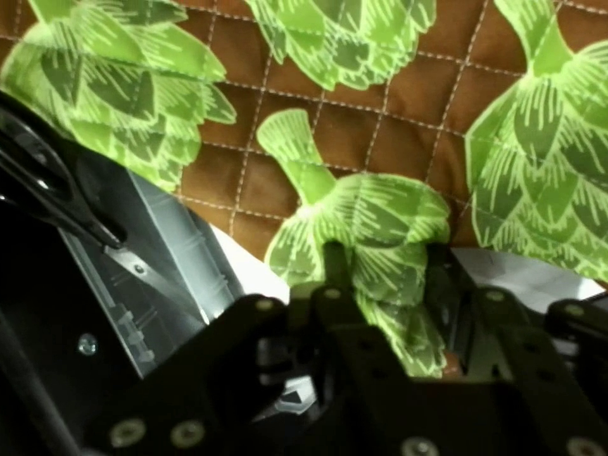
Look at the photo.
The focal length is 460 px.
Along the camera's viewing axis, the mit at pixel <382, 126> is 15.2 centimetres out.
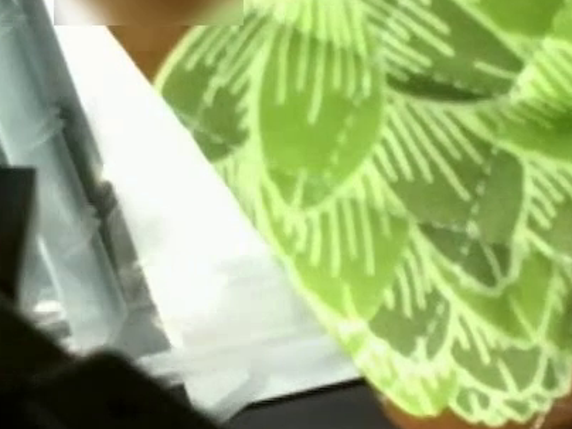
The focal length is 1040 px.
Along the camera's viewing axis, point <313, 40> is 16.5 centimetres out.
